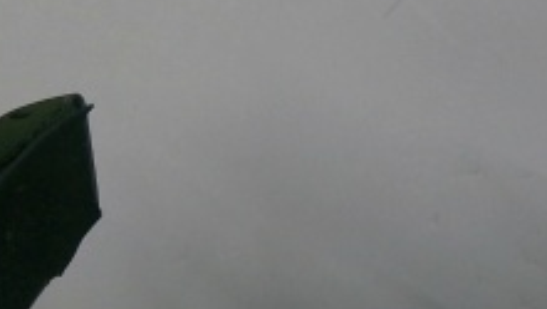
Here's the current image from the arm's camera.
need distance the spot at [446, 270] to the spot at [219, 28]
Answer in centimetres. approx. 11.3 cm
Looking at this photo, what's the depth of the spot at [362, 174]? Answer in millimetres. approx. 149 mm
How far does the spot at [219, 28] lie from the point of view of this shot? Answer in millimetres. approx. 192 mm
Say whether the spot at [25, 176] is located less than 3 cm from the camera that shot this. no
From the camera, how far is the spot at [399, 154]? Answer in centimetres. approx. 15.2 cm
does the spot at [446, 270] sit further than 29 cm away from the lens no
